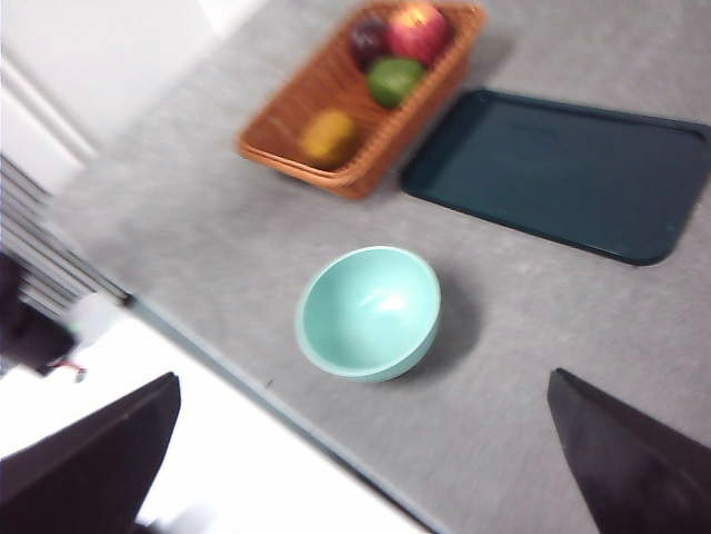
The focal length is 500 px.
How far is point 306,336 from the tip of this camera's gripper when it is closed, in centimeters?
27.7

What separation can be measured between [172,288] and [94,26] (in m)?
1.138

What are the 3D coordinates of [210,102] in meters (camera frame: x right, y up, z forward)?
(-0.238, 0.252, 0.780)

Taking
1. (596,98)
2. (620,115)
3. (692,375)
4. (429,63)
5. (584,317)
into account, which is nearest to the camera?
(692,375)

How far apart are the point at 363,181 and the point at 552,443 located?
0.998ft

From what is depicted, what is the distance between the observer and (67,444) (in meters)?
0.087

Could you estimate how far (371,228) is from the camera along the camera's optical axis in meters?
0.524

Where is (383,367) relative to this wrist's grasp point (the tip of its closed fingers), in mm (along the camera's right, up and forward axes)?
(13, -44, 237)

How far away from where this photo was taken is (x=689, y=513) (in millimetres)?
77

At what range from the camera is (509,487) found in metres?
0.344

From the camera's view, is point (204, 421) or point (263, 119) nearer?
point (204, 421)

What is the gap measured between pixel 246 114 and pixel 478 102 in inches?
13.40

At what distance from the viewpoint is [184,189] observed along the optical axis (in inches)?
26.42

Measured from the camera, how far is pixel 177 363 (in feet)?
1.655

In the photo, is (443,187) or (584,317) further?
(443,187)

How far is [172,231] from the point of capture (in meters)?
0.627

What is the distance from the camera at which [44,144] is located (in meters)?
1.318

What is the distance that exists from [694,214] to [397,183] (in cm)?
27.7

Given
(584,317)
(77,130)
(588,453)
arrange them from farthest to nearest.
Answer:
(77,130) > (584,317) > (588,453)

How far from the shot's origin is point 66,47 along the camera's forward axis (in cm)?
130.5

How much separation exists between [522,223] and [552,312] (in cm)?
9.4

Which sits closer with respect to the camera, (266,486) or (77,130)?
(266,486)

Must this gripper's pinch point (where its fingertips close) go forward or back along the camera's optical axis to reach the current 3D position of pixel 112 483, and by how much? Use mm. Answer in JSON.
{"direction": "back", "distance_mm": 27}

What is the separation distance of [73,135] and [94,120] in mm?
78

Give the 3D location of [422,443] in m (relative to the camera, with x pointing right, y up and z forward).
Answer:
(0.044, -0.135, 0.381)

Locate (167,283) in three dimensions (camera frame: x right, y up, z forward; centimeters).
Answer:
(-22.6, -2.0, 57.7)

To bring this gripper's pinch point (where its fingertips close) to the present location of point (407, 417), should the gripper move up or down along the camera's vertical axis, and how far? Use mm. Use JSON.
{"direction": "down", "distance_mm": 90}
